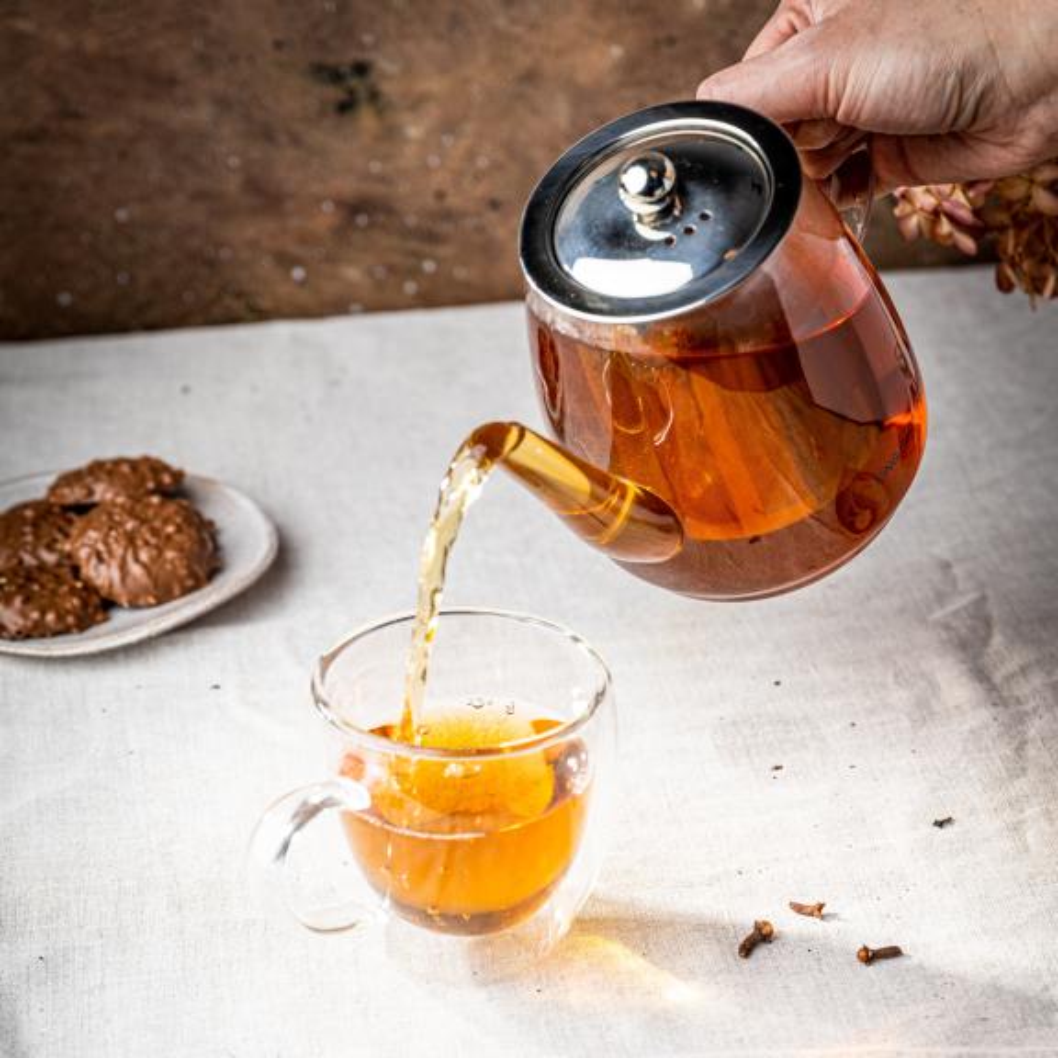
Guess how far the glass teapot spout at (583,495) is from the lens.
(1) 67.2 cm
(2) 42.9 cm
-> (1)
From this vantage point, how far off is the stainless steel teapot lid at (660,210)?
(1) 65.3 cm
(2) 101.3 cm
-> (1)
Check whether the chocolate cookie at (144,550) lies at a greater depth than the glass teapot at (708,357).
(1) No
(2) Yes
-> (2)
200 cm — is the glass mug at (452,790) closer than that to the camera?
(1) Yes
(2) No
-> (1)
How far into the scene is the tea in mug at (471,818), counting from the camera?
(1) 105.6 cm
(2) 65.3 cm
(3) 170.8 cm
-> (2)
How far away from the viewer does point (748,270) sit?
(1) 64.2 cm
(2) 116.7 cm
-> (1)
